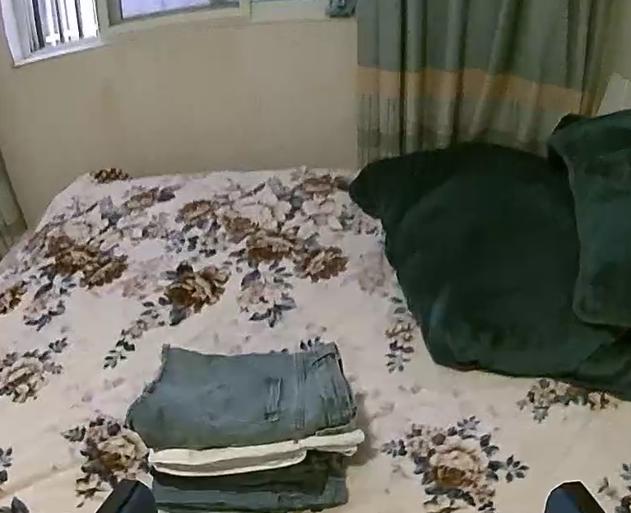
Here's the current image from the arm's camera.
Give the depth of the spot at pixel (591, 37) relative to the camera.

59.9in from the camera.

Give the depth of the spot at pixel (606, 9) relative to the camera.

57.3in from the camera.

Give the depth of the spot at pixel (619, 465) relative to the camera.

29.9in from the camera.

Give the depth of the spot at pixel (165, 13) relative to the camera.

73.5in from the camera.

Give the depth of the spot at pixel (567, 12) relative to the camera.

58.1in from the camera.

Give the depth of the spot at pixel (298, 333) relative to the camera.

43.1in from the camera.

